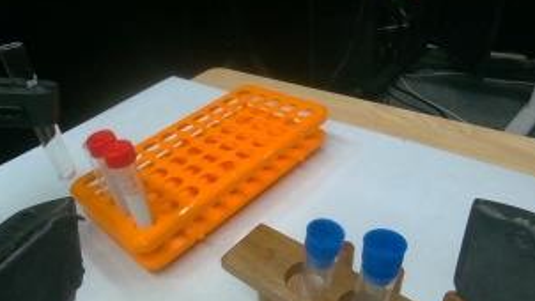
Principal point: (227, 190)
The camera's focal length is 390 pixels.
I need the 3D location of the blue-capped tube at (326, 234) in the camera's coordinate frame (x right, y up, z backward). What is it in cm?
4.2, -1.9, -16.5

